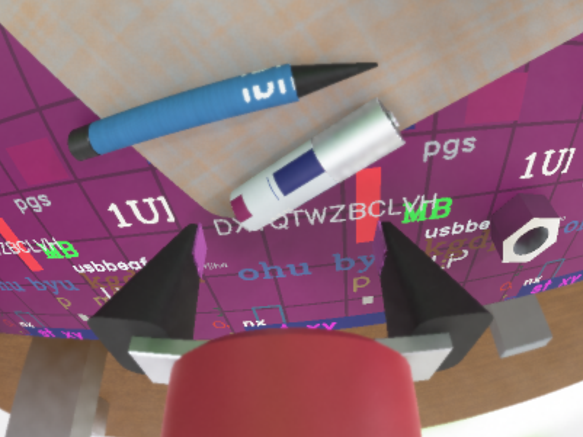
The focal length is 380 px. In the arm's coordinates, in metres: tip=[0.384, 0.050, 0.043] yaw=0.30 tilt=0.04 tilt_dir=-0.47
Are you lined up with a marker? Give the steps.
Marker: pixel (208, 105)
Where the gripper would land: (287, 199)
Error right in the picture ≈ -0.025 m
Error up in the picture ≈ 0.053 m
Picture right, in the arm's axes = (cos(yaw), sin(yaw)) = (cos(0.30), sin(0.30)) = (0.955, 0.296)
Picture up, in the arm's axes = (-sin(yaw), cos(yaw)) = (-0.296, 0.955)
Move = error right × picture right + error up × picture up = -0.025 × (0.955, 0.296) + 0.053 × (-0.296, 0.955) = (-0.040, 0.043) m
Target = tip + move = (0.384, 0.050) + (-0.040, 0.043) = (0.344, 0.093) m
Distance to move = √((-0.040)² + 0.043²) = 0.059 m
Lined up (within 0.02 m)? 0.059 ≥ 0.02, so no
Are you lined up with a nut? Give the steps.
Nut: pixel (521, 219)
Where the gripper would land: (287, 199)
Error right in the picture ≈ 0.107 m
Error up in the picture ≈ -0.006 m
Picture right, in the arm's axes = (cos(yaw), sin(yaw)) = (cos(0.30), sin(0.30)) = (0.955, 0.296)
Picture up, in the arm's axes = (-sin(yaw), cos(yaw)) = (-0.296, 0.955)
Move = error right × picture right + error up × picture up = 0.107 × (0.955, 0.296) + (-0.006) × (-0.296, 0.955) = (0.104, 0.026) m
Target = tip + move = (0.384, 0.050) + (0.104, 0.026) = (0.488, 0.076) m
Distance to move = √(0.104² + 0.026²) = 0.107 m
Lined up (within 0.02 m)? 0.107 ≥ 0.02, so no
